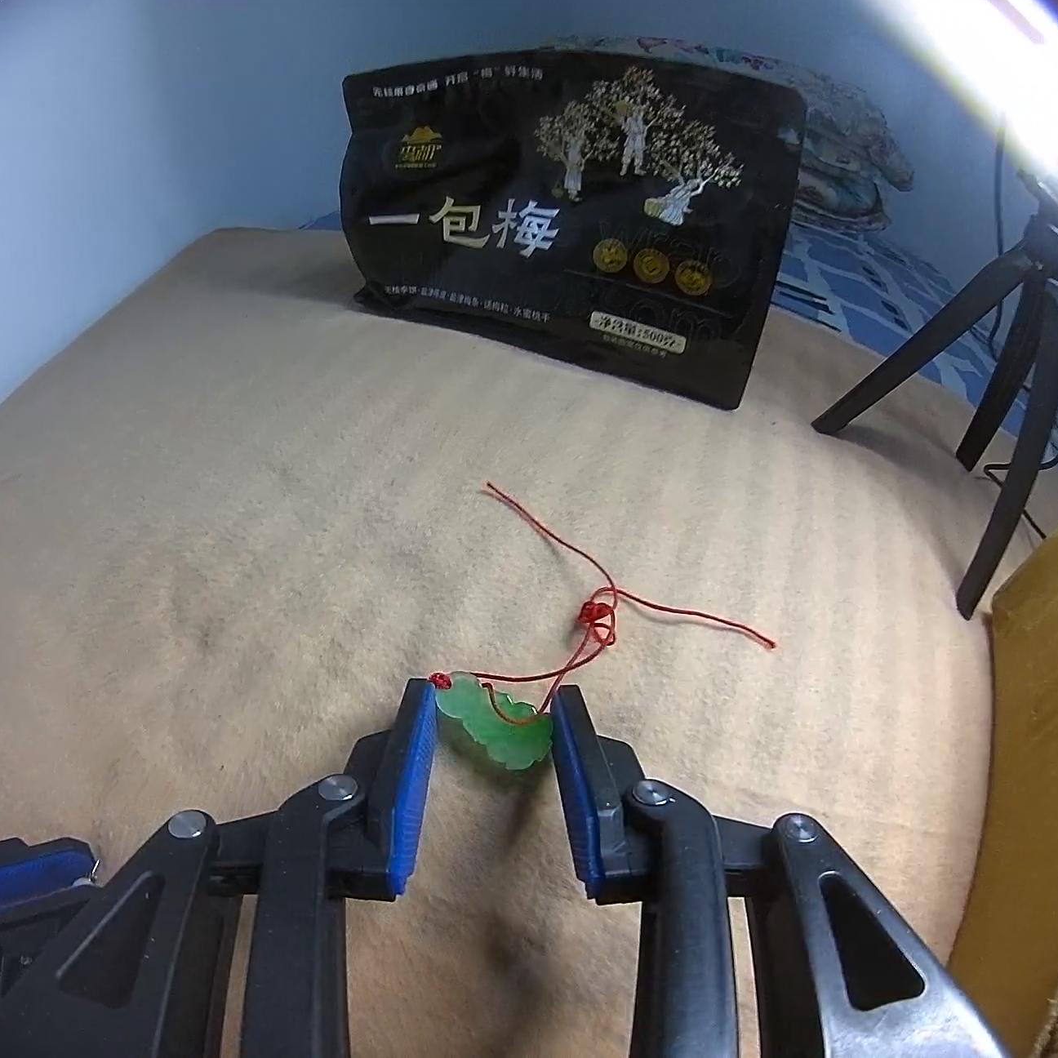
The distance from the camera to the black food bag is 7.2 inches.
